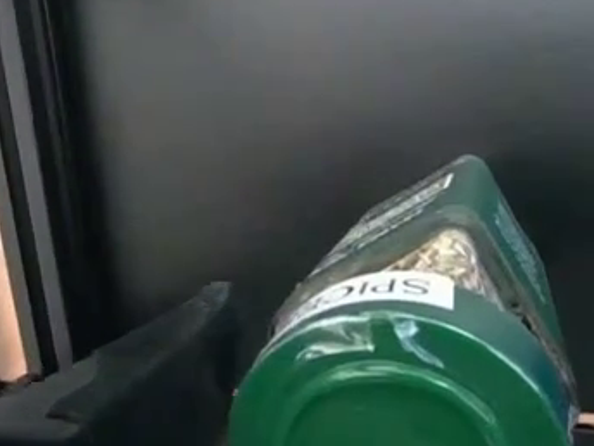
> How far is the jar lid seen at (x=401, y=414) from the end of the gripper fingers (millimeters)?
42 millimeters away.
